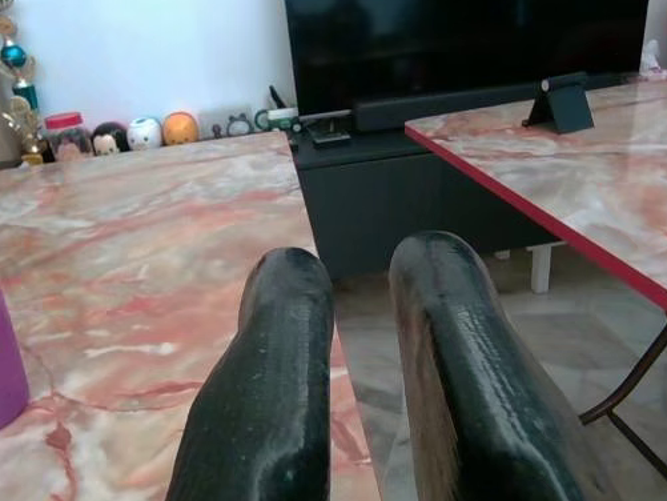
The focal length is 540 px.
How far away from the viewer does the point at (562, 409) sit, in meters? 0.062
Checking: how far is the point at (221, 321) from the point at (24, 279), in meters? 0.243
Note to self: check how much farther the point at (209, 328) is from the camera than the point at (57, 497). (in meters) 0.129
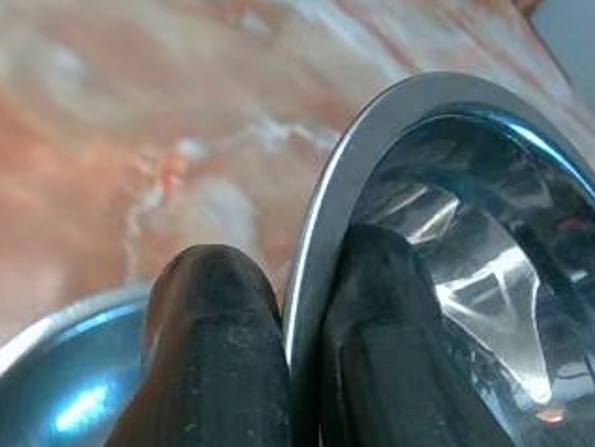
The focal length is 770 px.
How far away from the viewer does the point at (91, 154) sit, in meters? 0.261
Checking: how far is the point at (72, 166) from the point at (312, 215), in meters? 0.177
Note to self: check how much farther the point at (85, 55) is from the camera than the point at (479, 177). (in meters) 0.134
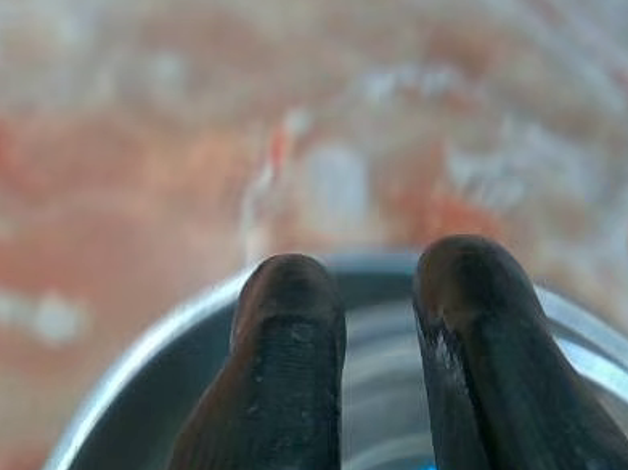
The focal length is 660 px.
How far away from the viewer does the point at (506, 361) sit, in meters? 0.067
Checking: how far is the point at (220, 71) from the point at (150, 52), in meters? 0.031
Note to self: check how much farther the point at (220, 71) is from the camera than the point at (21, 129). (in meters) 0.048
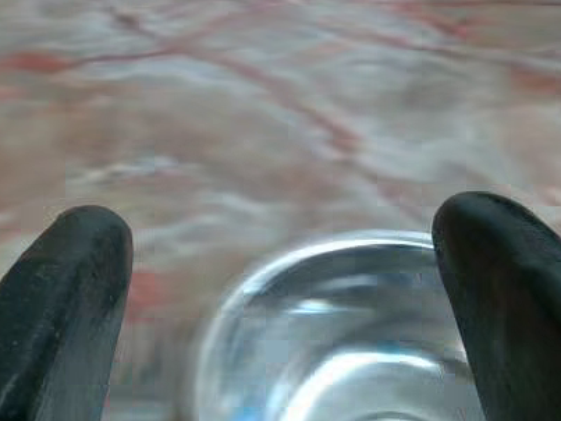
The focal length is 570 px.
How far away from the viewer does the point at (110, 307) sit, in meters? 0.088
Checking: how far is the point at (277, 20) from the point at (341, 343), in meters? 0.428
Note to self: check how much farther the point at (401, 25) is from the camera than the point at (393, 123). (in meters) 0.191
